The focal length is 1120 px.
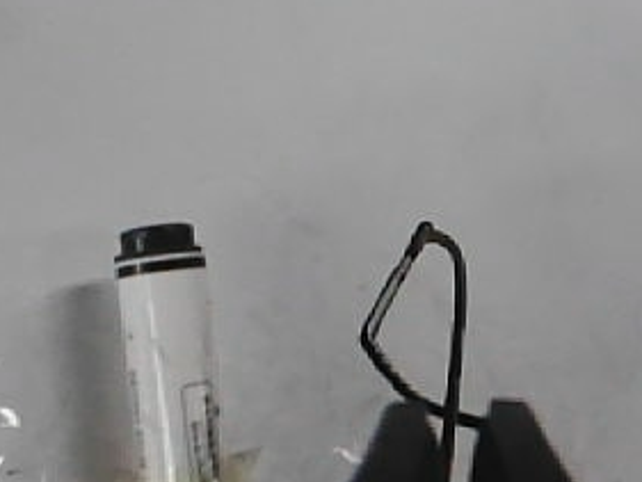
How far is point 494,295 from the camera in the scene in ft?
0.940

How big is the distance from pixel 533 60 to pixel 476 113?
0.030 metres

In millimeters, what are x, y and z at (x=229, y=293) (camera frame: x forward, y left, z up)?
(237, 18, -11)

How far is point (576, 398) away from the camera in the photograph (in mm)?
302

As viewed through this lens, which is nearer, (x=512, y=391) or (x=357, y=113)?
(x=357, y=113)

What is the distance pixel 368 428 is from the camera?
0.256m

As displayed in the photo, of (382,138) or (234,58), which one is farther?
(382,138)

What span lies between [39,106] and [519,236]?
0.436 feet

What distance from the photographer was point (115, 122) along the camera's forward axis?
0.225 m

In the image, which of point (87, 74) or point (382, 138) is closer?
point (87, 74)

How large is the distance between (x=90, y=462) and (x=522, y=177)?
0.138 meters

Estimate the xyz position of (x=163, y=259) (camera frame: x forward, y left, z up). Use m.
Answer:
(0.202, 0.027, -0.003)

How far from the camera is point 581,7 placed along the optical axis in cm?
32.1

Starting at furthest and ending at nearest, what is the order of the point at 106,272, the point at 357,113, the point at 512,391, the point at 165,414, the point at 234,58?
1. the point at 512,391
2. the point at 357,113
3. the point at 234,58
4. the point at 106,272
5. the point at 165,414

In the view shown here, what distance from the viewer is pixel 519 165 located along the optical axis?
29.8 centimetres

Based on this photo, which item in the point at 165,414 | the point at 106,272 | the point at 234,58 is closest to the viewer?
the point at 165,414

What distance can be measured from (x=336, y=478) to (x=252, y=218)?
0.195 feet

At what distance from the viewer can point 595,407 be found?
0.307 m

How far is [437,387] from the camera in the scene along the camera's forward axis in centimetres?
27.1

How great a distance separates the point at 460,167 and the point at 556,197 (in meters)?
0.038

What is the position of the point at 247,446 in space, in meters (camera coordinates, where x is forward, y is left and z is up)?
(0.237, 0.014, -0.042)

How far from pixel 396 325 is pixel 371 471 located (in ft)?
0.552

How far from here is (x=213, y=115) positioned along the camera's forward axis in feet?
0.785
